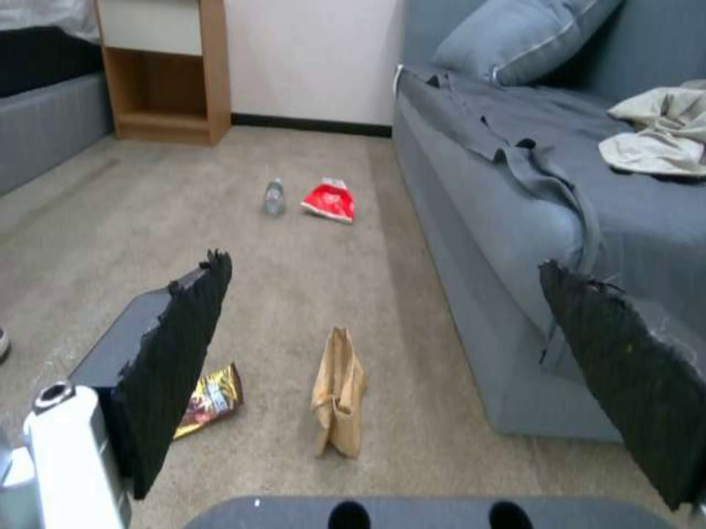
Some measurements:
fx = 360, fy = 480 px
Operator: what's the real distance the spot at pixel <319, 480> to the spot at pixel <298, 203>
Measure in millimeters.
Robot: roughly 794 millimeters
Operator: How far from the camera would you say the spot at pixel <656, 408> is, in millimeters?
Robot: roughly 82 millimeters
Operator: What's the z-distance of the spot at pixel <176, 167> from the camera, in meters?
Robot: roughly 1.335 meters
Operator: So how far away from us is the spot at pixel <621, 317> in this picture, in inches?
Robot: roughly 3.6 inches
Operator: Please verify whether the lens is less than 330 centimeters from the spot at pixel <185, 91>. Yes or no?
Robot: yes
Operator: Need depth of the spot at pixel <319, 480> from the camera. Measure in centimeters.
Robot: roughly 50.3 centimeters
